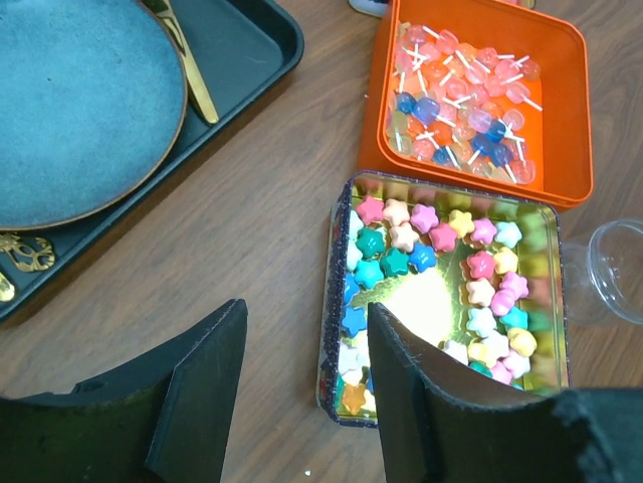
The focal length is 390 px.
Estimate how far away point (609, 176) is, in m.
0.400
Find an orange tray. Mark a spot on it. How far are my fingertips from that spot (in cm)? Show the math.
Where the fingertips would meet: pixel (306, 309), depth: about 14.8 cm
Orange tray: pixel (559, 135), depth: about 36.1 cm
Forward = object depth - fingertip depth = 36.1 - 14.8 = 21.3 cm
Right of the fingertips: about 22.3 cm
Down from the fingertips: about -12.6 cm
Distance = sqrt(forward^2 + right^2 + down^2) = sqrt(21.3^2 + 22.3^2 + (-12.6)^2) = 33.3 cm
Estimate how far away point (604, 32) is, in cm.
45.5
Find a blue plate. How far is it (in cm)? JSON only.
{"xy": [94, 91], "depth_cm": 29.8}
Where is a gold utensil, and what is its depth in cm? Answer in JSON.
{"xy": [202, 103], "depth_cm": 31.9}
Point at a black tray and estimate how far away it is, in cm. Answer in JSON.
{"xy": [246, 42], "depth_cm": 34.8}
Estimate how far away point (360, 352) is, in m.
0.286
